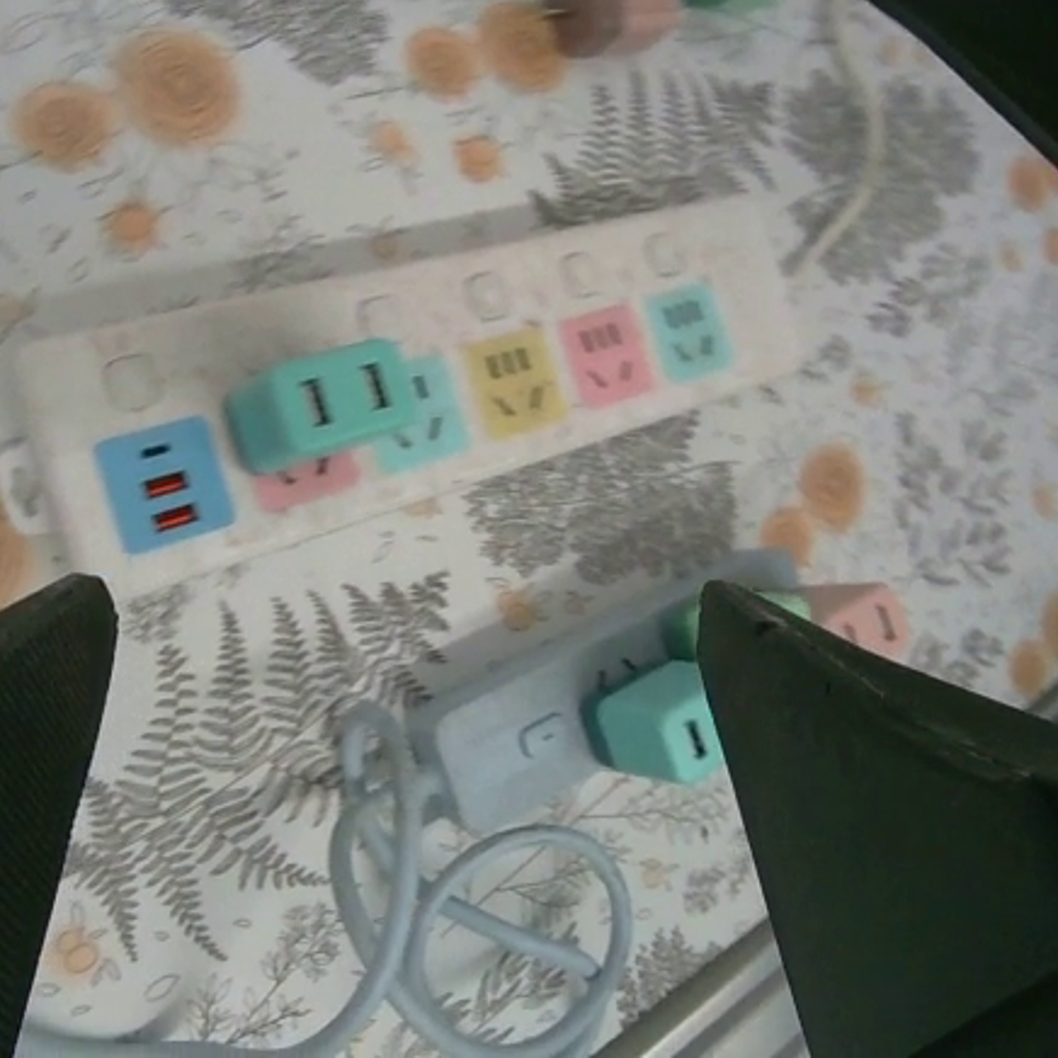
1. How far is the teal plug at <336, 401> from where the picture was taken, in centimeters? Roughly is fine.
25 cm from the camera.
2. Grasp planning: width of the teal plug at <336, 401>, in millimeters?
Somewhere near 26 mm.
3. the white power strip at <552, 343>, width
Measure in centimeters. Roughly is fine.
8 cm
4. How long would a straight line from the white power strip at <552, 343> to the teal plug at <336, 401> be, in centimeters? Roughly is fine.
About 12 cm apart.
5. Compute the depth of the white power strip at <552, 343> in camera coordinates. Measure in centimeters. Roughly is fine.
34 cm, roughly.
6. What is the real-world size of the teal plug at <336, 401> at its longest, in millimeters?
It measures roughly 55 mm.
